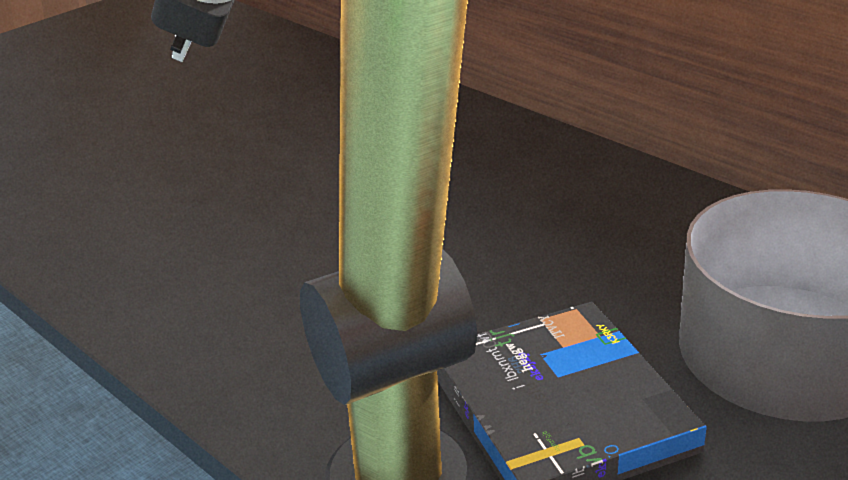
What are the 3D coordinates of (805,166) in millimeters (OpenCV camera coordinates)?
(391, -75, 1111)

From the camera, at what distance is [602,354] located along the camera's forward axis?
0.812 meters

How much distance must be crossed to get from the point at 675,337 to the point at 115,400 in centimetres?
122.8

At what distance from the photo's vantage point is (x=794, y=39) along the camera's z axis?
105.9cm

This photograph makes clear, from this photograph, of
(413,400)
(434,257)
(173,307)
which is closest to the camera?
(434,257)

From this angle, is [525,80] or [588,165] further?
[525,80]

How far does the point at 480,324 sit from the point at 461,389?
0.114m

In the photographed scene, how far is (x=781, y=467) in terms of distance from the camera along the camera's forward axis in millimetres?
743

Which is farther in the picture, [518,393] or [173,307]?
[173,307]

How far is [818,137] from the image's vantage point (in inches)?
42.75

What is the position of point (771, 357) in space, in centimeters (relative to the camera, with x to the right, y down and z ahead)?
(24.3, 8.2, 75.7)

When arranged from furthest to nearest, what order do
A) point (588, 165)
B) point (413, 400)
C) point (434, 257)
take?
1. point (588, 165)
2. point (413, 400)
3. point (434, 257)

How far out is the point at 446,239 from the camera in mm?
1000

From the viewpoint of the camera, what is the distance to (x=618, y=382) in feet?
2.576

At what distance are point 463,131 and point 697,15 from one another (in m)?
0.273

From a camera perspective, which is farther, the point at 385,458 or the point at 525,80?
the point at 525,80

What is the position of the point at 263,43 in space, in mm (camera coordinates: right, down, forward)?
(-208, -255, 1407)

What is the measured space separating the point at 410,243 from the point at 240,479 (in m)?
0.287

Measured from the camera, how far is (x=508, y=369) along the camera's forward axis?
802 mm

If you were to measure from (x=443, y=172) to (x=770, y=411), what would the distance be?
0.377 metres

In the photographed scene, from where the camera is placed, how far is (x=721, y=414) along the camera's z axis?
2.591 ft

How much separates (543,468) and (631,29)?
2.070ft

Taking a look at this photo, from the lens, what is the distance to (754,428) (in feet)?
2.546
